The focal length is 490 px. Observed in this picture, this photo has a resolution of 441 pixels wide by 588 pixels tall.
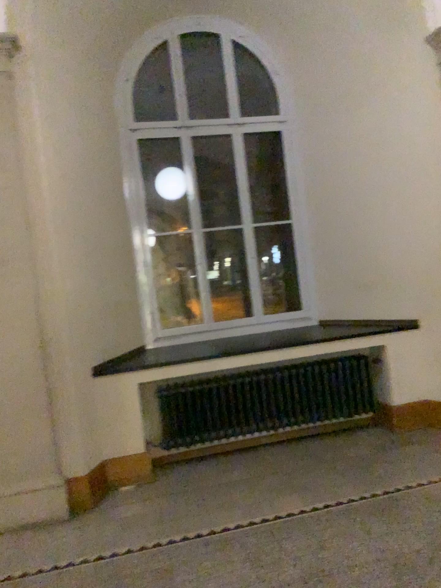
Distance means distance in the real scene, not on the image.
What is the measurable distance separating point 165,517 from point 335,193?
10.8 feet

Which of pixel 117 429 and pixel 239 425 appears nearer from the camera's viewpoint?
pixel 117 429

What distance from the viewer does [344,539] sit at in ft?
8.68

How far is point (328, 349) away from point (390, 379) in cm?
68

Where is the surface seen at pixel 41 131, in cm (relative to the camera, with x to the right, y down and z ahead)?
(-126, -111, 348)

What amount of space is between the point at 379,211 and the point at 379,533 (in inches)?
110

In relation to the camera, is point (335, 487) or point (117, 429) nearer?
point (335, 487)

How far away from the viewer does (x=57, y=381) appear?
11.3 ft

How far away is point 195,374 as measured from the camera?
3.92m

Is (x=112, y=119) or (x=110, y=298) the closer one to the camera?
(x=110, y=298)

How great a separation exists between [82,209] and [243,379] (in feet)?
6.25

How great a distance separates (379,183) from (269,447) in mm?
2544

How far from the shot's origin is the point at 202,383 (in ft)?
13.2

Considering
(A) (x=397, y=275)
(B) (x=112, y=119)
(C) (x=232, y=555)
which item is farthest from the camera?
(B) (x=112, y=119)

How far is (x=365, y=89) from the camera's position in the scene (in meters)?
4.48

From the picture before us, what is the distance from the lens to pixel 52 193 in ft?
11.6

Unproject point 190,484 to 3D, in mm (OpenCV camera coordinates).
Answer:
(-213, 1457, 3639)

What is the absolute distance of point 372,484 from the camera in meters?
3.26

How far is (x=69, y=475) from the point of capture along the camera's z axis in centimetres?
344

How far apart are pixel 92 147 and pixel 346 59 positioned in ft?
8.19

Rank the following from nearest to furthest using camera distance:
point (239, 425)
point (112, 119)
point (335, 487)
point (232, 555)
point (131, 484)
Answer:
point (232, 555) < point (335, 487) < point (131, 484) < point (239, 425) < point (112, 119)

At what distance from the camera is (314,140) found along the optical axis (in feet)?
16.3

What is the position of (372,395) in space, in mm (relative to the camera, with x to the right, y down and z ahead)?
(1351, 951, 4355)
